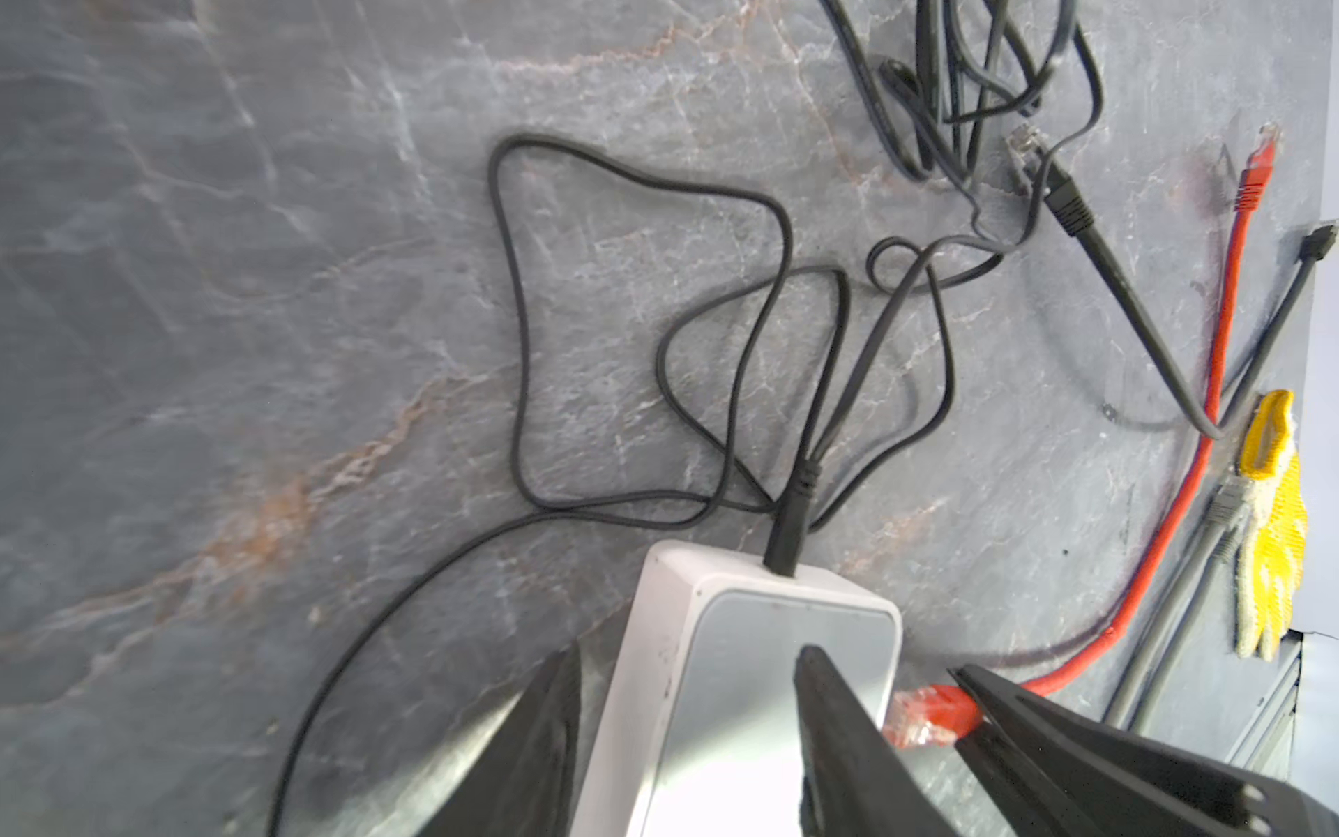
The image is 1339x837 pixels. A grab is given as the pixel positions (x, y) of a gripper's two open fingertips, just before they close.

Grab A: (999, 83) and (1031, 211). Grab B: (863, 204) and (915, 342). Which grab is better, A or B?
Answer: B

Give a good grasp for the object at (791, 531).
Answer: [[846, 257], [888, 354]]

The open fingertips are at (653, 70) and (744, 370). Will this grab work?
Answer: No

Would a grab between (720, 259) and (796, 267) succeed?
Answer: Yes

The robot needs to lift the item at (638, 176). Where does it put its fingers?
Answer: [[676, 279], [824, 279]]

